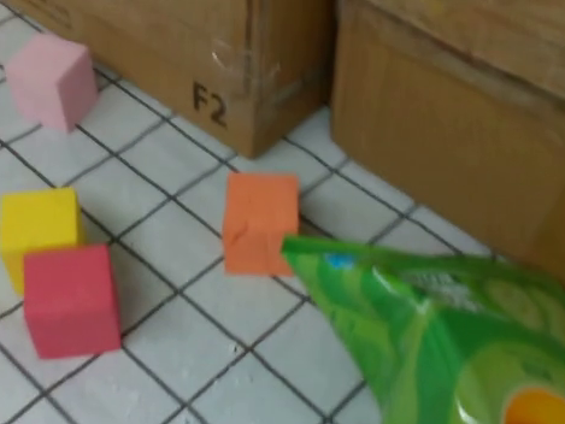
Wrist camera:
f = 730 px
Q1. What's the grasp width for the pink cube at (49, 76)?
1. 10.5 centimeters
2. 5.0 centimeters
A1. 2

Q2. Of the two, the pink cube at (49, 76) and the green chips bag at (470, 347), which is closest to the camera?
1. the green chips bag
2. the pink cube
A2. 1

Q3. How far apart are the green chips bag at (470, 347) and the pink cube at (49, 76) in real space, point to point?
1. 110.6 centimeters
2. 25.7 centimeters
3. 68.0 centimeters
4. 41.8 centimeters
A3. 2

